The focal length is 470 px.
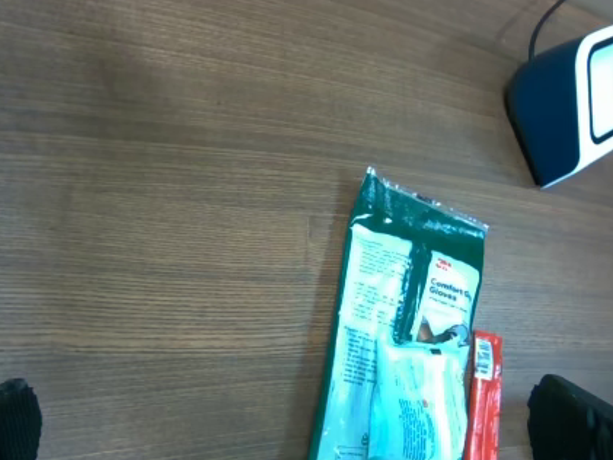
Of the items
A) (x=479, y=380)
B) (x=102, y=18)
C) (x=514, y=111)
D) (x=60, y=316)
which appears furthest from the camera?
(x=514, y=111)

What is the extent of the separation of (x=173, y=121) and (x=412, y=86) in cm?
21.6

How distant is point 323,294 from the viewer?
348mm

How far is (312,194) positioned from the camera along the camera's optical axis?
0.36 meters

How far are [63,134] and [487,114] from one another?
368 mm

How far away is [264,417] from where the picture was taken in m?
0.31

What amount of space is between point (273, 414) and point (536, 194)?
0.33m

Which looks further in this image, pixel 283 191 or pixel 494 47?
pixel 494 47

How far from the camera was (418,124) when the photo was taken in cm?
41.7

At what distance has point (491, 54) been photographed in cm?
47.5

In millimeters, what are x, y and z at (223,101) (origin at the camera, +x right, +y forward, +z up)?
(-60, 338, 92)

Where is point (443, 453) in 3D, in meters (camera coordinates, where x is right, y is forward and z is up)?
(0.090, 0.311, -0.147)

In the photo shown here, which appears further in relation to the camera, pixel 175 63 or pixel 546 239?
pixel 546 239

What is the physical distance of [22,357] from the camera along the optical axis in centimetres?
25.7

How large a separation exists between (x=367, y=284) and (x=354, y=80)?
169mm

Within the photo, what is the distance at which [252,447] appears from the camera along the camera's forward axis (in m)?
0.31

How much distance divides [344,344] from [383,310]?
0.04 m

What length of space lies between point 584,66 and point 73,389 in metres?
0.44

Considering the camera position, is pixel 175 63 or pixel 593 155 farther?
pixel 593 155

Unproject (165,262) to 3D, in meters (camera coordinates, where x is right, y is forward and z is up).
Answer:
(-0.091, 0.301, -0.021)

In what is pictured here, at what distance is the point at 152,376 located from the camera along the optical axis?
28.6 cm

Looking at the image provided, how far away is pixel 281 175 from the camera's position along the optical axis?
0.35m

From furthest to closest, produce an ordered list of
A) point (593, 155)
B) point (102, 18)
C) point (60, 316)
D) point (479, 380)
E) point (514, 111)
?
point (514, 111)
point (593, 155)
point (479, 380)
point (102, 18)
point (60, 316)
